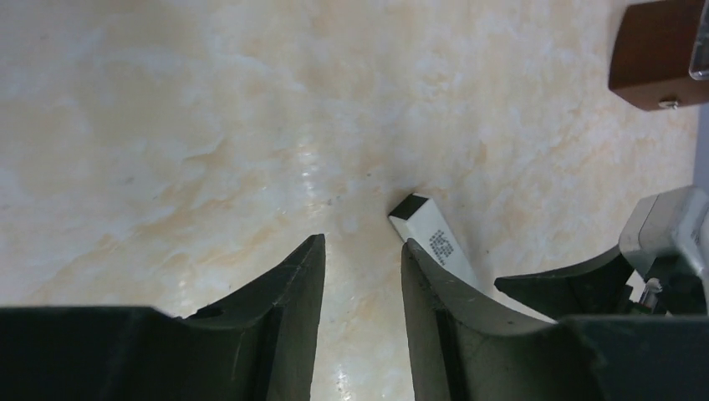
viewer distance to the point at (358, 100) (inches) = 9.7
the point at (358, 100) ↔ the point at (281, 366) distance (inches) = 8.0
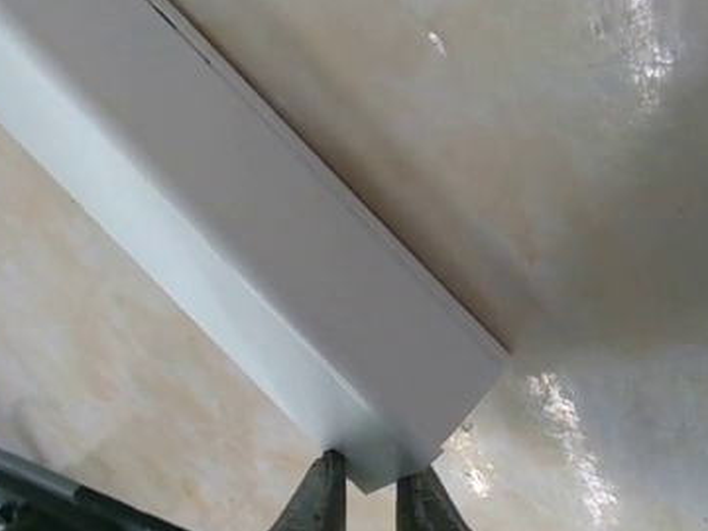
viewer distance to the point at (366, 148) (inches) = 5.1
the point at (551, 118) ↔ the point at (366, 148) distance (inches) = 1.3
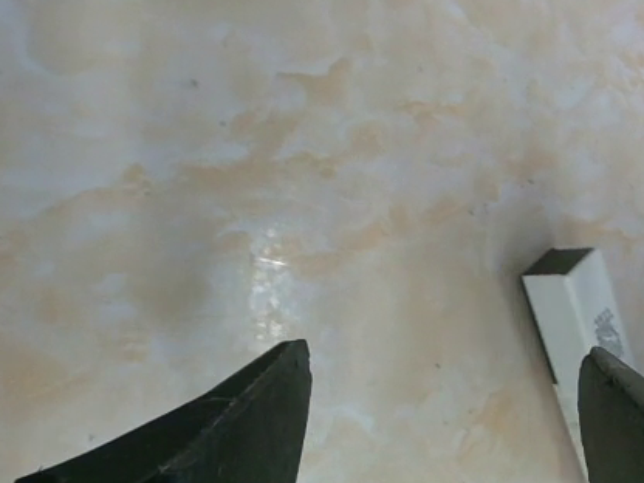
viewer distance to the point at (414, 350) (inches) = 10.1
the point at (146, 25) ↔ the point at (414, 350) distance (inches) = 5.7
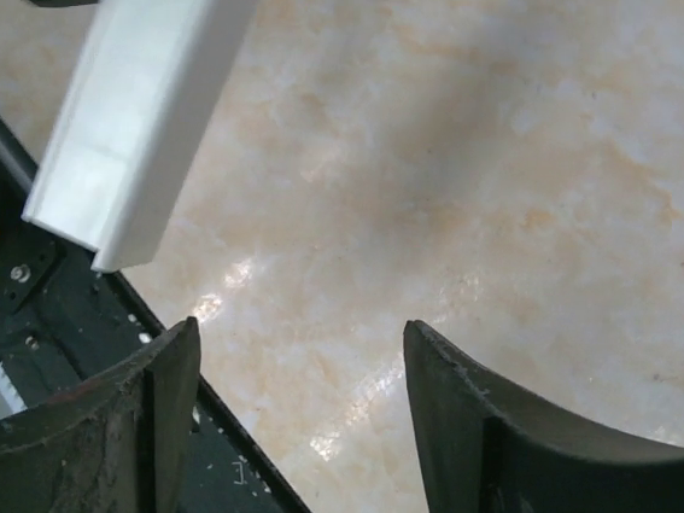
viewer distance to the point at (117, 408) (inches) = 3.3
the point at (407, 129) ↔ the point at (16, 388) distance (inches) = 13.3
